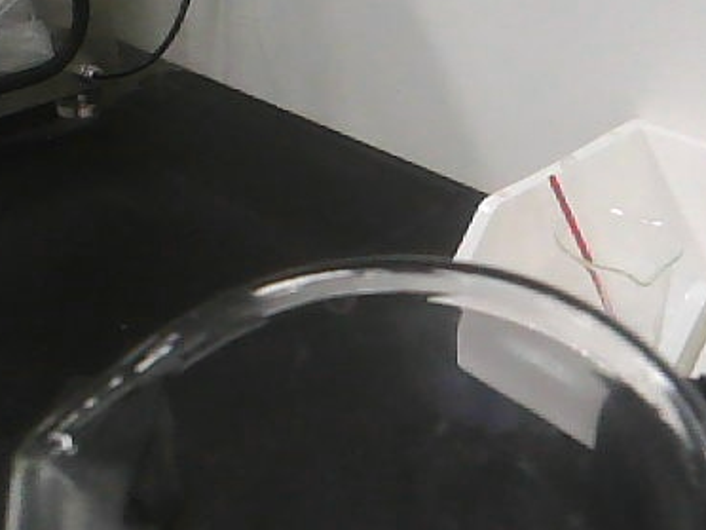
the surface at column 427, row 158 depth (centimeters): 88.5
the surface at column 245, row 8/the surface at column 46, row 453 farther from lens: surface at column 245, row 8
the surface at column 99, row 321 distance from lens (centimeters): 68.3
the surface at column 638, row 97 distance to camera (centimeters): 69.9
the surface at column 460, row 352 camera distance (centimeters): 10.9
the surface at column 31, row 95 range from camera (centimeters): 93.3
